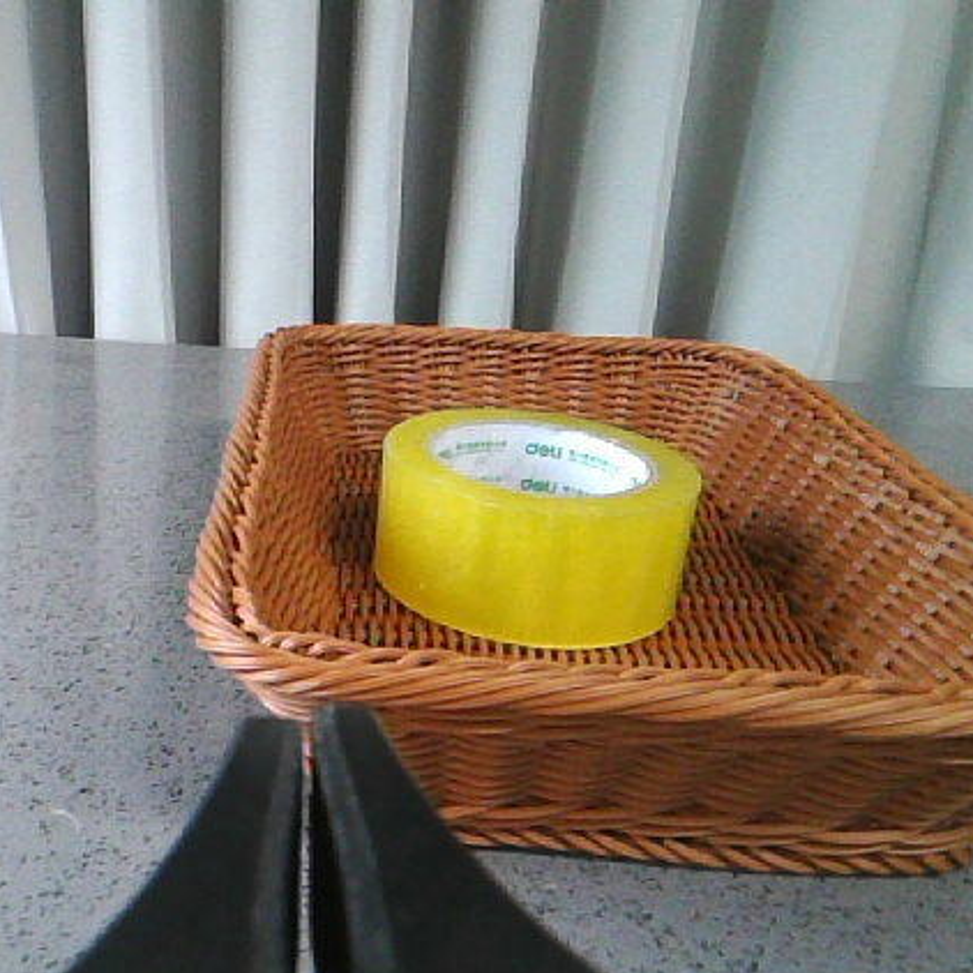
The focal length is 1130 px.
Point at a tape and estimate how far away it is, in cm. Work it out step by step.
Pixel: (536, 529)
Edges: (378, 510), (685, 546)
Size in the image = √((685 − 378)² + (546 − 510)²) = 309 px
Real size ≈ 10.4 cm
Depth = focal length × real size / size in the image = 1130 × 10.4 / 309 = 38.0 cm
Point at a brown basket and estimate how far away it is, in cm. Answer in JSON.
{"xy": [847, 702], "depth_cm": 24.7}
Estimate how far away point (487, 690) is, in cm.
24.7
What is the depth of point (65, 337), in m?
0.771
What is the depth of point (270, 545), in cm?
34.2
